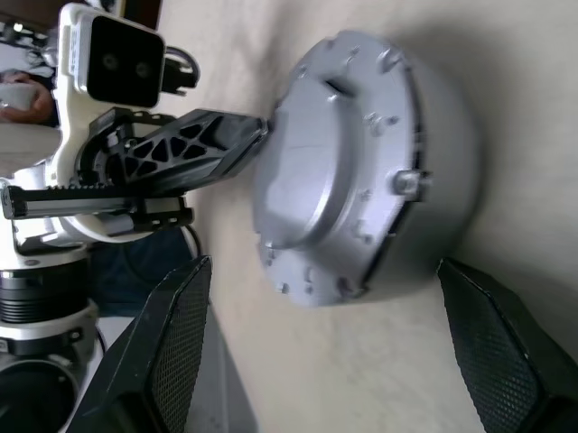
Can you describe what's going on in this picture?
A round grey part with small bolts around its edge sits on a pale beige surface, with black textured gripper fingers in the foreground. On the left, a white and black robotic arm reaches its own black gripper towards the part. Part of a person, including a hand, is visible in the background at the far left.

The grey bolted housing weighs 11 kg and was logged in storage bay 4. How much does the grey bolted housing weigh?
The grey bolted housing weighs 11 kg.

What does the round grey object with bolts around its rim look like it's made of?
It looks like it's made of grey metal, though a painted or plastic surface is possible.

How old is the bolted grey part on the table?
The photo can't tell me that.

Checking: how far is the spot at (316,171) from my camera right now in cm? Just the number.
10.0

